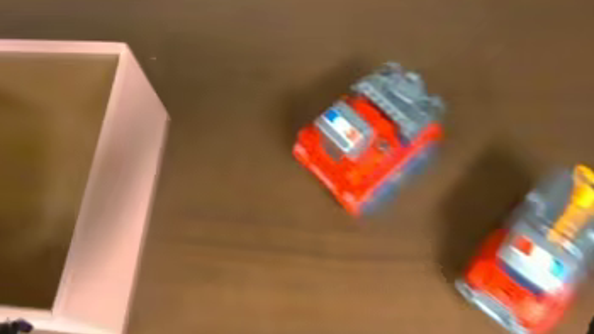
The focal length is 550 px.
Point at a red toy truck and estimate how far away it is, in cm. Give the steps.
Pixel: (369, 143)
Edge pixels: (323, 184), (424, 88)
Size in the image = sqrt((424 - 323)^2 + (184 - 88)^2) = 139 px
Physical size: about 10.0 cm
Distance from the camera = focal length * physical size / size in the image = 550 * 10.0 / 139 = 39.6 cm
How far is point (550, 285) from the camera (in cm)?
32.3
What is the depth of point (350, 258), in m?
0.408
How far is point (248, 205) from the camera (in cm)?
43.4
